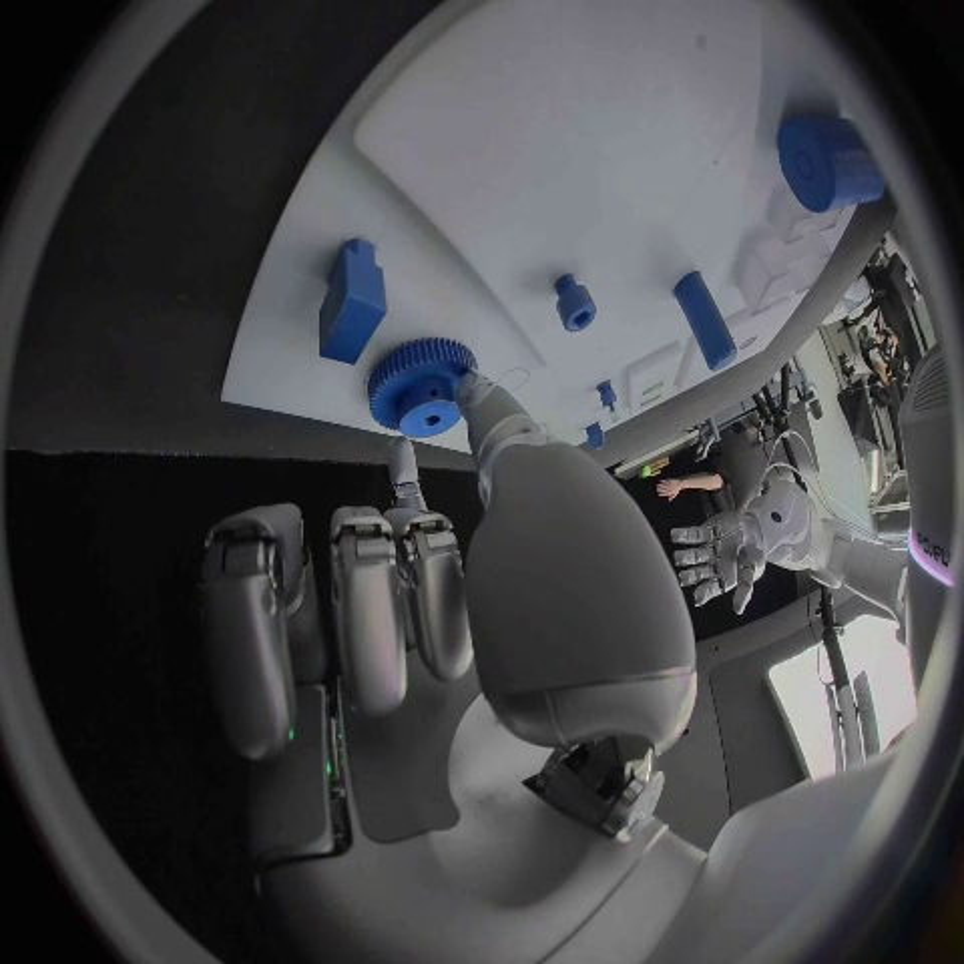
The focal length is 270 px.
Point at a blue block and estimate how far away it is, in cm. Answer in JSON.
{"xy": [354, 300], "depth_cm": 5.9}
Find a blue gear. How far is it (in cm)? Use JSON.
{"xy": [424, 384], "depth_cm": 12.3}
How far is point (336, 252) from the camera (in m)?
0.066
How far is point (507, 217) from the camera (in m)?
0.062
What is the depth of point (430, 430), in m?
0.150
